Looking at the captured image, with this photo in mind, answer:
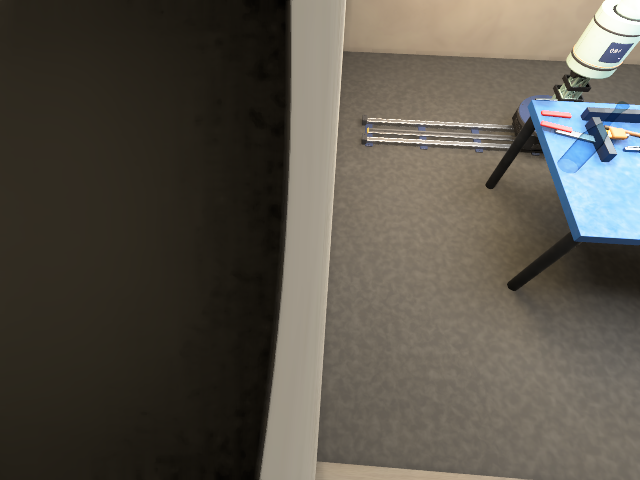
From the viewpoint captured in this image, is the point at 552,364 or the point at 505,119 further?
the point at 505,119

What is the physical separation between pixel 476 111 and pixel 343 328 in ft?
7.512

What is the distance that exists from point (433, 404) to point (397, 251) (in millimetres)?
938

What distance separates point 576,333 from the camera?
6.651 ft

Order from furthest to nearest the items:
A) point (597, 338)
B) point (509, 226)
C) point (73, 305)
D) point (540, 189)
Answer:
point (540, 189), point (509, 226), point (597, 338), point (73, 305)

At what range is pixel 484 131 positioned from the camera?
9.444 feet

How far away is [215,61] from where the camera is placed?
14.1 centimetres

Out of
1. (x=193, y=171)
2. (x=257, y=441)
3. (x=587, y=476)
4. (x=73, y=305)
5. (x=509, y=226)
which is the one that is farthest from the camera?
(x=509, y=226)

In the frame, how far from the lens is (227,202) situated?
16.9 cm

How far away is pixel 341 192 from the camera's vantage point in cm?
254.9

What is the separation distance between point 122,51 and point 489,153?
3094mm

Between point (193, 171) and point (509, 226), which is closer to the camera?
point (193, 171)

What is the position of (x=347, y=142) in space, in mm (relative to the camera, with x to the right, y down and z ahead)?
(227, -805, 2809)

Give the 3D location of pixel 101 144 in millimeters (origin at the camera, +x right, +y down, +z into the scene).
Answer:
(-49, -21, 76)

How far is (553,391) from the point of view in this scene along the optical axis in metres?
1.868

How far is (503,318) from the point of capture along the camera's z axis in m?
2.072

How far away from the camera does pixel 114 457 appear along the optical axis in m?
0.089

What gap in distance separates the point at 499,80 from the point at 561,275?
2015 mm

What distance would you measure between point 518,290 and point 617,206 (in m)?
0.747

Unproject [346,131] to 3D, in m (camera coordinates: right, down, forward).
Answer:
(0.224, -0.916, 2.873)

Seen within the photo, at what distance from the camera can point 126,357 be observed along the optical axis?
0.091 metres

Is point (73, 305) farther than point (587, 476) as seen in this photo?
No

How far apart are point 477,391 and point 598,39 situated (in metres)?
2.177
